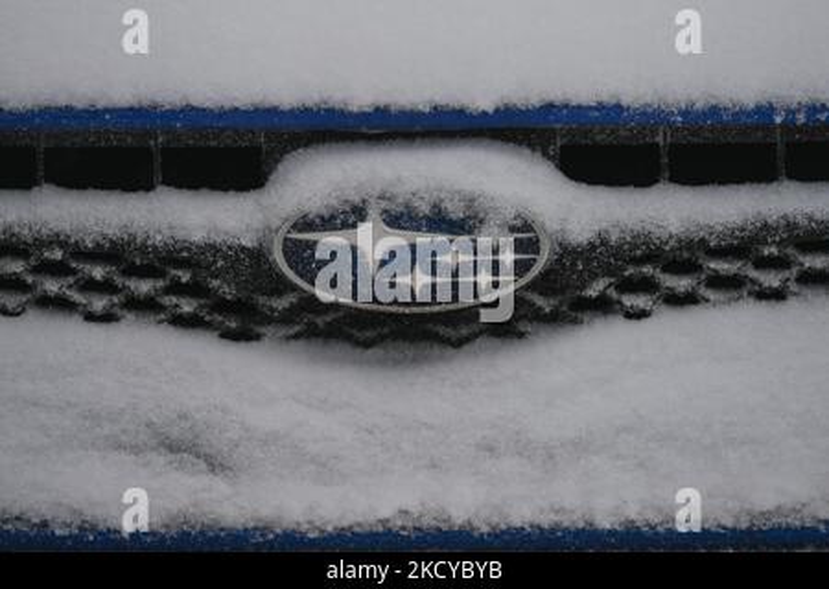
What's the camera's distance to the oval car badge?
[A] 390.6 centimeters
[B] 228.7 centimeters
[C] 133.9 centimeters
[D] 78.4 centimeters
[D] 78.4 centimeters
Along the viewing direction, how far away is the spot at pixel 54,170?
[A] 80.7 centimeters
[B] 494.5 centimeters
[C] 270.2 centimeters
[D] 147.7 centimeters
[A] 80.7 centimeters
Given 40 centimeters, is the spot at pixel 201,188 nearer the camera than that?
[A] Yes
[B] No
[B] No
Find the depth of the spot at pixel 684,150.
[A] 37.9 centimeters
[B] 79.9 centimeters
[B] 79.9 centimeters
Give me the range from the camera to the spot at pixel 706,332.
[A] 123.6 centimeters
[B] 36.2 centimeters
[C] 82.1 centimeters
[D] 54.5 centimeters
[C] 82.1 centimeters
Calculate the distance from the spot at pixel 54,170 to the oval car badge @ 408,258.
[A] 57.8 centimeters
[B] 33.8 centimeters
[C] 99.0 centimeters
[D] 19.7 centimeters
[D] 19.7 centimeters
What distance separates the spot at pixel 684,150 from the spot at pixel 706,332?
[A] 20.9 centimeters
[B] 2.4 centimeters
[C] 10.1 centimeters
[D] 4.9 centimeters
[C] 10.1 centimeters
